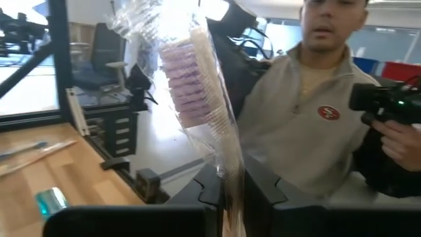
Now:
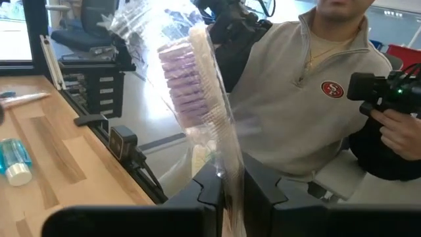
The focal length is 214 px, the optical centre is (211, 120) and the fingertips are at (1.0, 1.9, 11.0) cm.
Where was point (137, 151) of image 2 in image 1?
[161, 191]
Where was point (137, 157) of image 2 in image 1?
[162, 196]
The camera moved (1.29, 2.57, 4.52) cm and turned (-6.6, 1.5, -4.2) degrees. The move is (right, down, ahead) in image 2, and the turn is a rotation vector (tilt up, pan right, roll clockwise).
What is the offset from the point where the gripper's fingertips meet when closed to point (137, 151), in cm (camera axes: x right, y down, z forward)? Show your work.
Match in image 1: (161, 191)
Lens distortion: small
Corrected for the turn = (161, 191) rotated by (6.6, -1.5, 4.2) degrees = (153, 161)
Disparity in x = 153 − 137 = 16 px
Pixels from centre = 153 − 211 = -58 px
Depth = (focal length × move right − pixels from centre × move ahead) / disparity = (214 × 1.29 − (-58) × 4.52) / 16 = (276.06 − (-262.16)) / 16 = 538.22 / 16 = 33.6 cm
Right of the camera ≈ -11.8 cm
Down from the camera ≈ 4.8 cm
Offset = (right, down, depth) − fingertips = (-11.8, 4.8, 33.6) − (1.0, 1.9, 11.0) = (-12.8, 2.9, 22.6) cm
Between the fingers? no
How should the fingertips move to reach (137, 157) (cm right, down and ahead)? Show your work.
Match in image 1: (162, 196)
Lens distortion: small
Corrected for the turn = (162, 196) rotated by (6.6, -1.5, 4.2) degrees = (153, 166)
Disparity in x = 153 − 137 = 16 px
Pixels from centre = 153 − 211 = -58 px
Depth = (focal length × move right − pixels from centre × move ahead) / disparity = (214 × 1.29 − (-58) × 4.52) / 16 = (276.06 − (-262.16)) / 16 = 538.22 / 16 = 33.6 cm
Right of the camera = (x − centre x) × depth / focal length = (137 − 211) × 33.6 / 214 = -11.6 cm
Down from the camera = (y − centre y) × depth / focal length = (157 − 120) × 33.6 / 214 = 5.8 cm
Offset = (right, down, depth) − fingertips = (-11.6, 5.8, 33.6) − (1.0, 1.9, 11.0) = (-12.6, 3.9, 22.6) cm
Between the fingers? no
